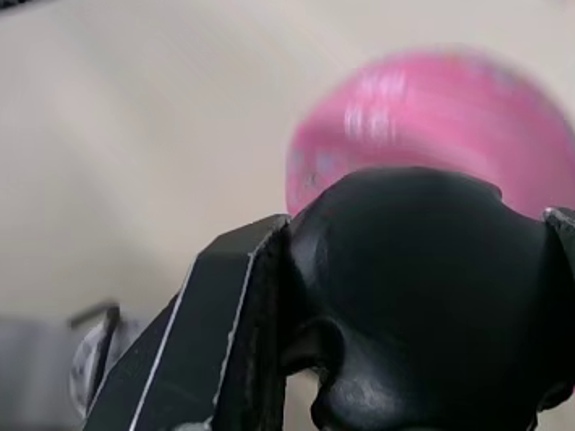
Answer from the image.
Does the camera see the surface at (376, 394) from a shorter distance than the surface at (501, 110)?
Yep
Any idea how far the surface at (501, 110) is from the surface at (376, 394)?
About 27.3 cm
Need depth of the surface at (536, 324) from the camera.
About 7.8 cm
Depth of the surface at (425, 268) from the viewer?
About 8.1 cm
